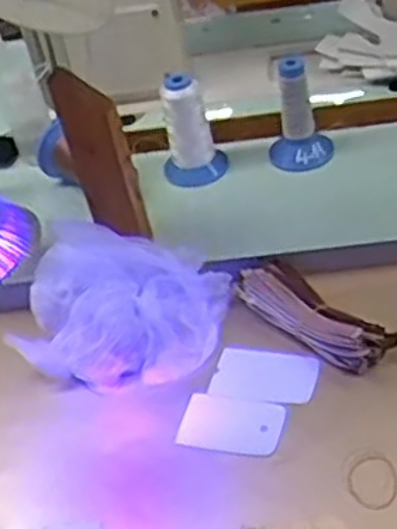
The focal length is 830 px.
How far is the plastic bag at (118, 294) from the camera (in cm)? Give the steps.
Edge pixels: (35, 270), (216, 350)
True size ≈ 17.5 cm
Size in pixels = √((216 - 35)² + (350 - 270)²) = 198 px
Distance from the camera = focal length · true size / size in pixels = 830 · 17.5 / 198 = 73.4 cm
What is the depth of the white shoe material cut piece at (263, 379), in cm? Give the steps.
Edge pixels: (215, 370), (317, 382)
True size ≈ 8.8 cm
Size in pixels = √((317 - 215)² + (382 - 370)²) = 103 px
Distance from the camera = focal length · true size / size in pixels = 830 · 8.8 / 103 = 70.9 cm
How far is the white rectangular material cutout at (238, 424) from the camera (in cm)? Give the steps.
Edge pixels: (182, 419), (282, 433)
True size ≈ 8.3 cm
Size in pixels = √((282 - 182)² + (433 - 419)²) = 101 px
Distance from the camera = focal length · true size / size in pixels = 830 · 8.3 / 101 = 68.2 cm
